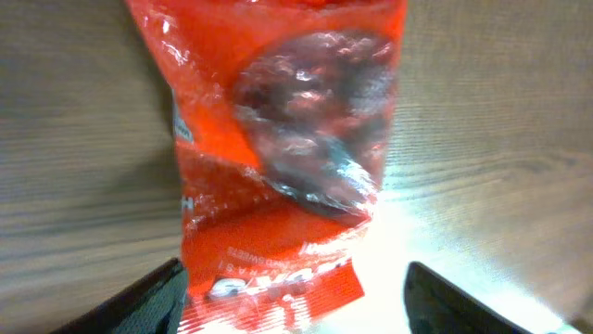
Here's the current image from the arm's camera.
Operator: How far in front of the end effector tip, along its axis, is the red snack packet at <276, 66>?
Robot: 5.6 cm
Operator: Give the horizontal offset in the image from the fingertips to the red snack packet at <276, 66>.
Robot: 0.7 cm to the left
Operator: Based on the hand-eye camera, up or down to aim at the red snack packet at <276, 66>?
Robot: Up
